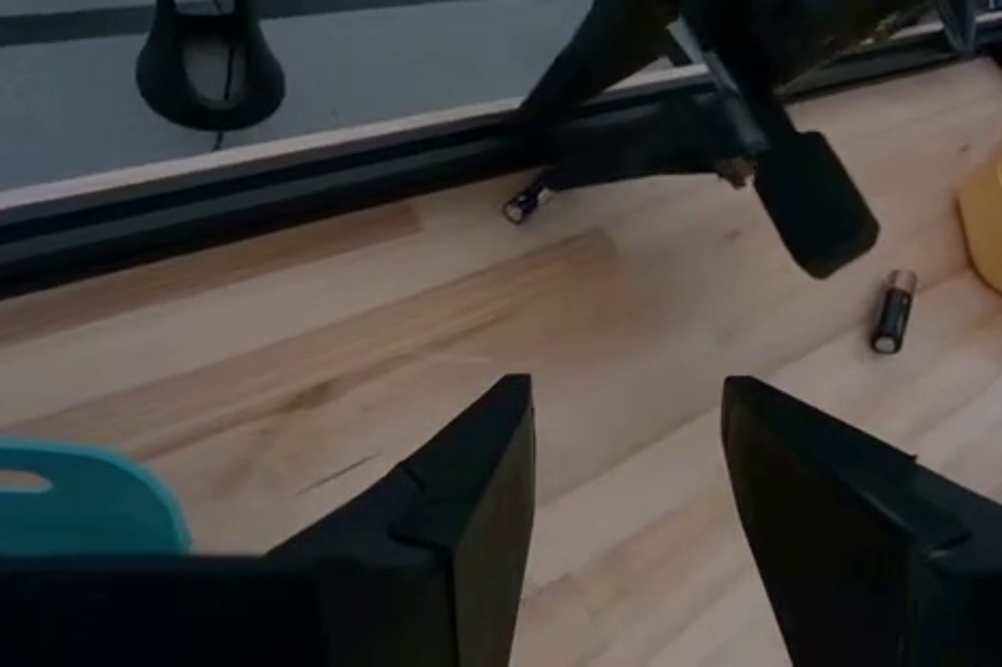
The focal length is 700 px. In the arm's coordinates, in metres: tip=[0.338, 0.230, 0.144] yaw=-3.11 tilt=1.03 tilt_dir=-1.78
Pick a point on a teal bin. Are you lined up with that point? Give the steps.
Teal bin: at (96, 508)
Spot straight below the gripper: (431, 595)
Error right in the picture: about -0.089 m
Error up in the picture: about 0.004 m
Picture right, in the arm's axes = (cos(yaw), sin(yaw)) = (cos(-3.11), sin(-3.11)) = (-1.000, -0.032)
Picture up, in the arm's axes = (-sin(yaw), cos(yaw)) = (0.032, -1.000)
Move = error right * picture right + error up * picture up = -0.089 * (-1.000, -0.032) + 0.004 * (0.032, -1.000) = (0.089, -0.001) m
Target = tip + move = (0.338, 0.230) + (0.089, -0.001) = (0.427, 0.229) m
Length of the move = sqrt(0.089^2 + (-0.001)^2) = 0.089 m
Lined up (within 0.02 m)? 0.089 >= 0.02, so no
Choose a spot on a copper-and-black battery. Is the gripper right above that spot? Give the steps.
Copper-and-black battery: at (892, 322)
Spot straight below the gripper: (431, 595)
Error right in the picture: about 0.200 m
Error up in the picture: about 0.133 m
Picture right, in the arm's axes = (cos(yaw), sin(yaw)) = (cos(-3.11), sin(-3.11)) = (-1.000, -0.032)
Picture up, in the arm's axes = (-sin(yaw), cos(yaw)) = (0.032, -1.000)
Move = error right * picture right + error up * picture up = 0.200 * (-1.000, -0.032) + 0.133 * (0.032, -1.000) = (-0.196, -0.139) m
Target = tip + move = (0.338, 0.230) + (-0.196, -0.139) = (0.142, 0.091) m
Length of the move = sqrt((-0.196)^2 + (-0.139)^2) = 0.240 m
Lined up (within 0.02 m)? 0.240 >= 0.02, so no
